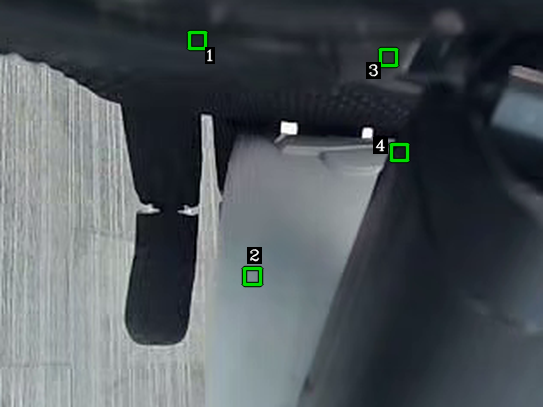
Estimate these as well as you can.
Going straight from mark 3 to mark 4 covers 1 centimetre.
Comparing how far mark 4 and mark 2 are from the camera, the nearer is mark 4.
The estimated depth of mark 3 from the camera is 5 centimetres.
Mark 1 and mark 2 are 5 centimetres apart.
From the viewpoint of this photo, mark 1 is 5 centimetres away.
